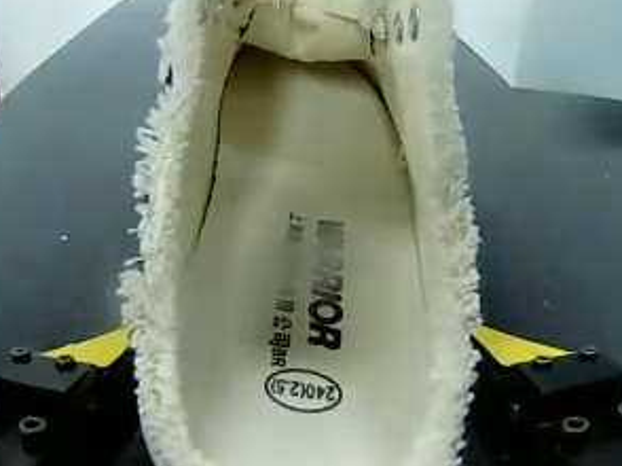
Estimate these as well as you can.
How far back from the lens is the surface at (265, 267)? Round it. It's 12 cm away.
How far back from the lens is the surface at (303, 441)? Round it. It's 8 cm away.
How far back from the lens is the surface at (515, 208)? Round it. It's 19 cm away.
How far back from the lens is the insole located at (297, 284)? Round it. It's 11 cm away.
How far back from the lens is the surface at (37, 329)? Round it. It's 13 cm away.
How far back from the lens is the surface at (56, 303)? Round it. It's 14 cm away.
